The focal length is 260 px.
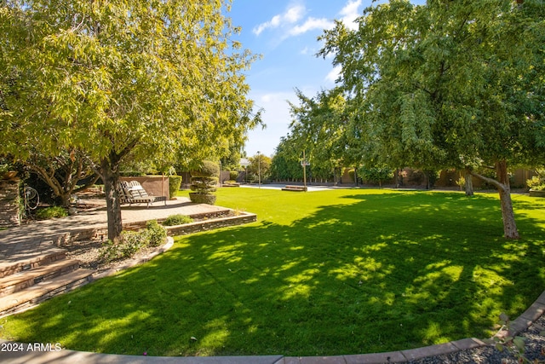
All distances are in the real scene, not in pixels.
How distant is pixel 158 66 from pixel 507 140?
6.81 metres

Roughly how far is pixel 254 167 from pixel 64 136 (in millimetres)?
38302

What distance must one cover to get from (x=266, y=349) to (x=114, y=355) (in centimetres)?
155

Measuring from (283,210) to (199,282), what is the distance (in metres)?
7.34

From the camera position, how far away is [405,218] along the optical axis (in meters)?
9.20

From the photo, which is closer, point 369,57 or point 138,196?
point 369,57

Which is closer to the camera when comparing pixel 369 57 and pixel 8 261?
pixel 8 261

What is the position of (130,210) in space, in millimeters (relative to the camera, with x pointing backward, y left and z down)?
(-11180, 6082, 1205)

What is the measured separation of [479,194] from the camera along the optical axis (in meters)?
15.9

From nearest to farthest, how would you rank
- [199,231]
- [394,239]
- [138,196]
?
[394,239]
[199,231]
[138,196]

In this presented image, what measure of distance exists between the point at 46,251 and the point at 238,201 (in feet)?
32.2

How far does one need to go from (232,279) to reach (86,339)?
212cm

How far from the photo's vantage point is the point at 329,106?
9453 millimetres

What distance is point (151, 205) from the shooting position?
12305 mm

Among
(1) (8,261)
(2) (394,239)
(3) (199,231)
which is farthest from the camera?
(3) (199,231)

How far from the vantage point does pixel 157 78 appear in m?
4.36

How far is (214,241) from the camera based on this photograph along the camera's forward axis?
682 centimetres

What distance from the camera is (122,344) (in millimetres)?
2848

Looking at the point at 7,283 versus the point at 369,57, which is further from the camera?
the point at 369,57

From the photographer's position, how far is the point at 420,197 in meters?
15.6

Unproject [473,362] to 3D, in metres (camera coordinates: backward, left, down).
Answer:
(-2.50, -1.93, 1.73)

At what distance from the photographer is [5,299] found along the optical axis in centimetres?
373

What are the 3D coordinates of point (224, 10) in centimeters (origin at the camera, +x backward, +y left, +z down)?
(-724, 134, -476)
